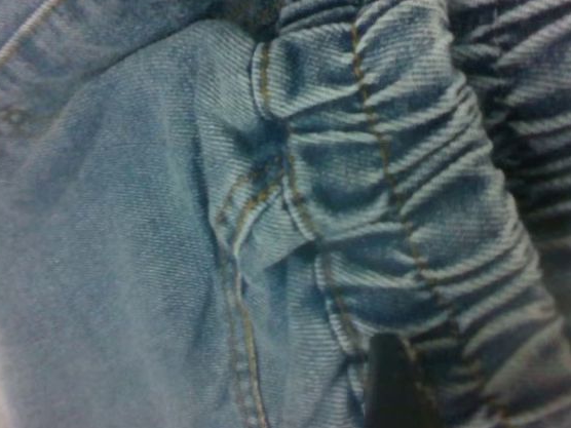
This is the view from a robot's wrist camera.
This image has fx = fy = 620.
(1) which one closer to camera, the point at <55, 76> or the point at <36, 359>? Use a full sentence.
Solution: In the depth comparison of the point at <55, 76> and the point at <36, 359>, the closer one is the point at <55, 76>.
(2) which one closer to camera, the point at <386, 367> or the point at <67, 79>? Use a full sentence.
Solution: In the depth comparison of the point at <386, 367> and the point at <67, 79>, the closer one is the point at <386, 367>.
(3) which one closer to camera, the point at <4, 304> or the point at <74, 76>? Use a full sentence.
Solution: In the depth comparison of the point at <4, 304> and the point at <74, 76>, the closer one is the point at <74, 76>.
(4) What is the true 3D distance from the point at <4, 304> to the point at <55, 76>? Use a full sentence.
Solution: From the point at <4, 304> to the point at <55, 76> it is 134 mm.
